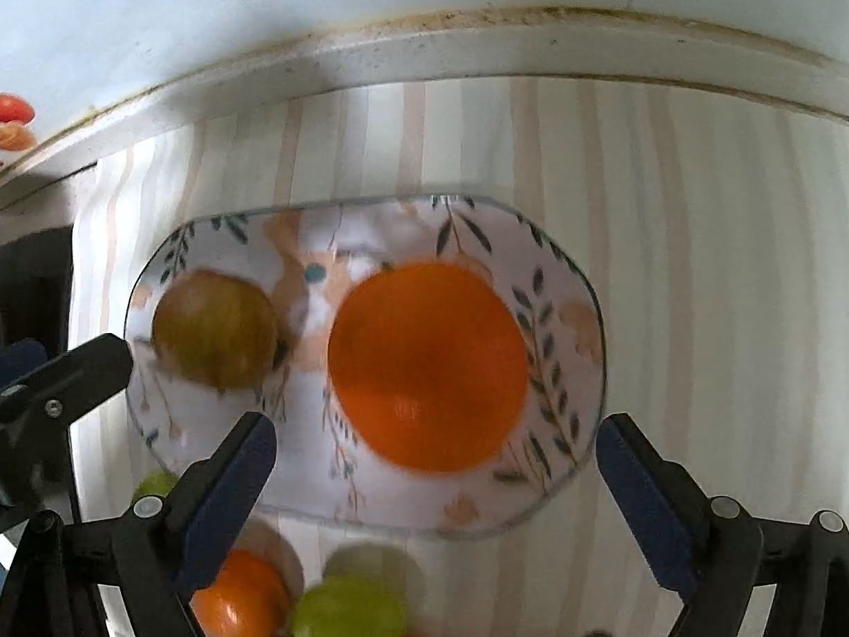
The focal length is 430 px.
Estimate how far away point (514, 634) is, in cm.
18.6
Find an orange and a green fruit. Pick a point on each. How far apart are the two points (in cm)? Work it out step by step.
Orange: pixel (427, 352), depth ≈ 13.4 cm
Green fruit: pixel (347, 620), depth ≈ 16.4 cm
Difference in the image plane ≈ 14.8 cm
Depth difference = 16.4 − 13.4 = 3.0 cm
Total distance = √(difference in the image plane² + depth difference²) = √(14.8² + 3.0²) = 15.1 cm
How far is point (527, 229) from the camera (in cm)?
18.3
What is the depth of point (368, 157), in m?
0.232
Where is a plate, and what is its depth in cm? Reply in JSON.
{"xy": [304, 255], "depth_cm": 22.0}
